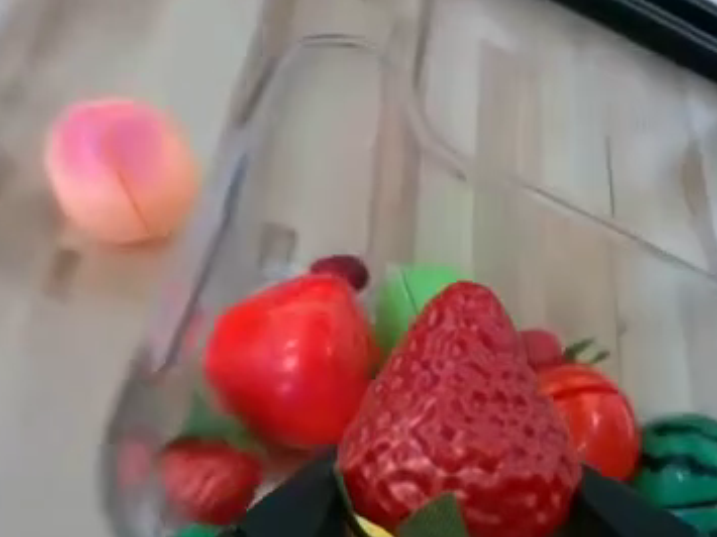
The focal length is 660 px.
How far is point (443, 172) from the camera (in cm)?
34.8
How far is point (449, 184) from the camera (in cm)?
34.6
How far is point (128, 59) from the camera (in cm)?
29.9
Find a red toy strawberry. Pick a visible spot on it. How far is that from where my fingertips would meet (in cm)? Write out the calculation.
Where the fingertips would meet: pixel (442, 476), depth ≈ 11.0 cm
Red toy strawberry: pixel (459, 463), depth ≈ 7.7 cm
Forward = object depth - fingertip depth = 7.7 - 11.0 = -3.3 cm
Right of the fingertips ≈ -0.1 cm
Down from the fingertips ≈ -0.7 cm
Straight-line distance = √(forward² + right² + down²) = √((-3.3)² + (-0.1)² + (-0.7)²) = 3.4 cm
